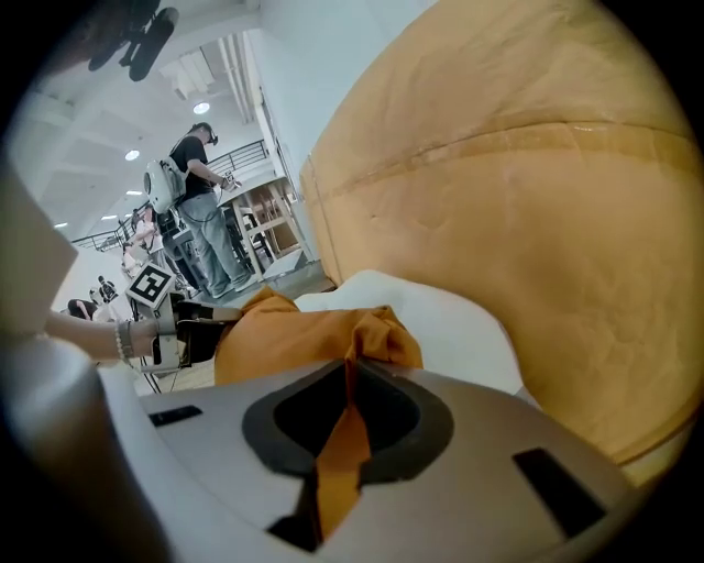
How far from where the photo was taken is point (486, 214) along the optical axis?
18.3 cm

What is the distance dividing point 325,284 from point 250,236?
29.84 inches

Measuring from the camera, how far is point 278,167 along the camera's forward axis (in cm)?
433.0

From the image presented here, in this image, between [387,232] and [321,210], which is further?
[321,210]

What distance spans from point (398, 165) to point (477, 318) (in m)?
0.309

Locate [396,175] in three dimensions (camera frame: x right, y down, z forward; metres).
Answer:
(0.094, -0.217, 0.305)

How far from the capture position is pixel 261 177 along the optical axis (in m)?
4.762

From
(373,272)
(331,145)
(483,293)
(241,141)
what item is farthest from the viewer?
(241,141)

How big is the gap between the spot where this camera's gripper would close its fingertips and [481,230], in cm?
25.1

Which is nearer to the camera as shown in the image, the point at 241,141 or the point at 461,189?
the point at 461,189

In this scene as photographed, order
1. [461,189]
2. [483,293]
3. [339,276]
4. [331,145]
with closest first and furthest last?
[461,189] → [483,293] → [331,145] → [339,276]

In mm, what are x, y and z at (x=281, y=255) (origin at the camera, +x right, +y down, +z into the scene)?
(-957, -332, 2162)

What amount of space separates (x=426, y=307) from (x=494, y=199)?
0.638 feet

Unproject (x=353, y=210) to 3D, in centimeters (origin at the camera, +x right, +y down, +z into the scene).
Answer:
(0.9, -24.3, 55.5)

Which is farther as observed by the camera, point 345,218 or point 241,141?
point 241,141

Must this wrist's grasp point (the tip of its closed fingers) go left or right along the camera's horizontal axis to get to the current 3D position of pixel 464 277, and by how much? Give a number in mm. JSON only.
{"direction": "right", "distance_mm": 208}

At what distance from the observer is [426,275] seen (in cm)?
35.7

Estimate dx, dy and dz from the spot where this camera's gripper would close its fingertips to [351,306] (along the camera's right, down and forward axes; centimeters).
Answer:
(0.8, 1.1, 29.6)

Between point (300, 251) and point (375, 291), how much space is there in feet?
5.615

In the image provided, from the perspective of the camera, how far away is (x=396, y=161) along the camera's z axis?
284mm

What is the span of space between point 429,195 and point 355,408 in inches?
12.50

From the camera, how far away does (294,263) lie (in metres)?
1.567

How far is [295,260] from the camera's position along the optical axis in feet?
5.441

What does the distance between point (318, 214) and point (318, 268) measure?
537 mm

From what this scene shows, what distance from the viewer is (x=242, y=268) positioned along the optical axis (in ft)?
4.533

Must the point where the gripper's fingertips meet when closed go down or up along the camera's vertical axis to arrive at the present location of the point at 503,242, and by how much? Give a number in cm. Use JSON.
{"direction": "up", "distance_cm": 10.4}

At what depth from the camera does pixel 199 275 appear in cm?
148.4
